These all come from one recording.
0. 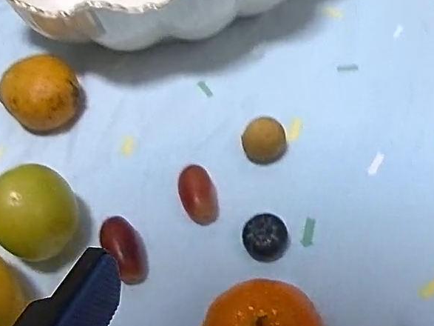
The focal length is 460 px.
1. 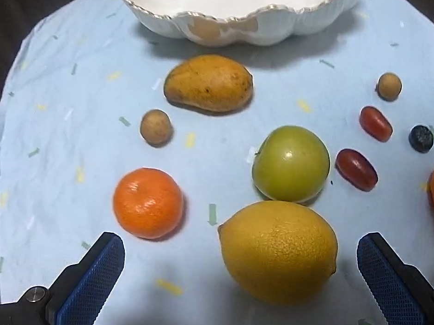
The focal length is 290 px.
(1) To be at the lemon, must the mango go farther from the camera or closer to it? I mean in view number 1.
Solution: closer
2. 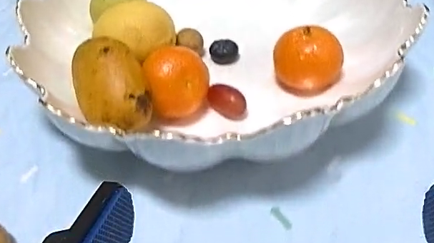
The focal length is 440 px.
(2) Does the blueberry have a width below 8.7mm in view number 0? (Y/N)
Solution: N
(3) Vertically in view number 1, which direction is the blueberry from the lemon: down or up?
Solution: up
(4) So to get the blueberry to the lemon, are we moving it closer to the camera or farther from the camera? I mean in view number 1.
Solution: closer
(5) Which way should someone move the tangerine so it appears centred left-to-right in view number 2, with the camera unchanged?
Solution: left
